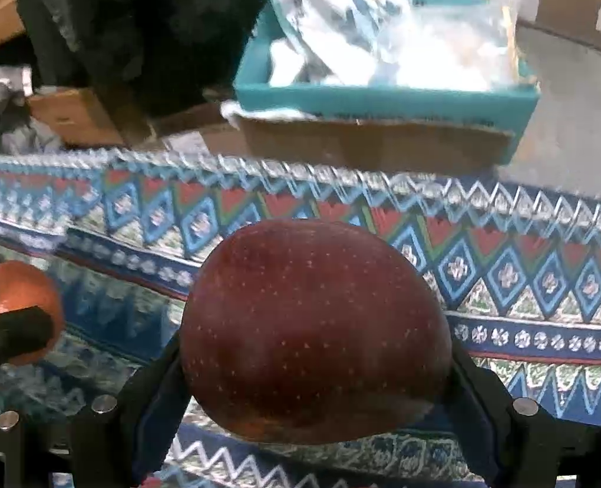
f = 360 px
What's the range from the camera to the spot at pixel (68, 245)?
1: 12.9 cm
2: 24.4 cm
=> 2
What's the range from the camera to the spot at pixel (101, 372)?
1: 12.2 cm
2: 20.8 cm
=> 2
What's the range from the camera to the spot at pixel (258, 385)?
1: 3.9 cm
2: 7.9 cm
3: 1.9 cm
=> 2
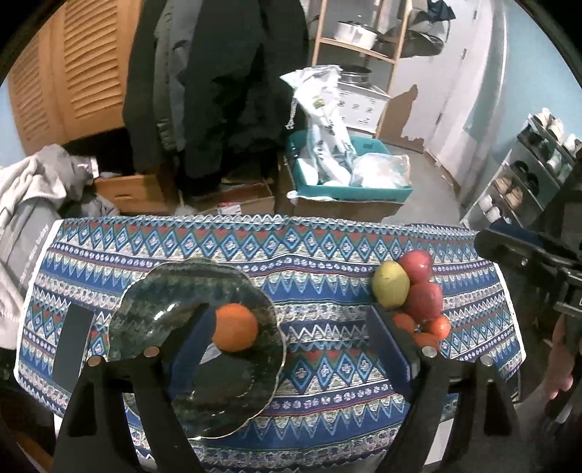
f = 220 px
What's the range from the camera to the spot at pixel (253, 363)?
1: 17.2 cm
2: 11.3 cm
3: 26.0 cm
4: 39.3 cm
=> 3
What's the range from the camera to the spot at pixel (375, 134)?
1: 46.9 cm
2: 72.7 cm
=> 2
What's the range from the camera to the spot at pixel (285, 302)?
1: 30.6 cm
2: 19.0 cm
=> 1
